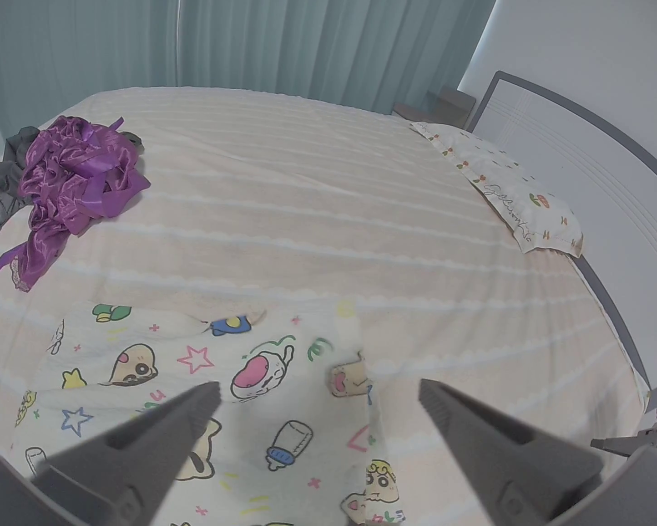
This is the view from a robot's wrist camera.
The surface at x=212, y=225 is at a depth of 292 mm.
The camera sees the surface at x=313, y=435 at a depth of 135 mm.
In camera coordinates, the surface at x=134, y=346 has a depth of 145 mm.
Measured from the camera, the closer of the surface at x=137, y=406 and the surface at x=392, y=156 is the surface at x=137, y=406.
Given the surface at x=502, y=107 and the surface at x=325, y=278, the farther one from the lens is the surface at x=502, y=107.
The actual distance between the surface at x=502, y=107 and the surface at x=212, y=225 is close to 1378 mm.
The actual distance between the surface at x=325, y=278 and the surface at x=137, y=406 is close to 222 mm.
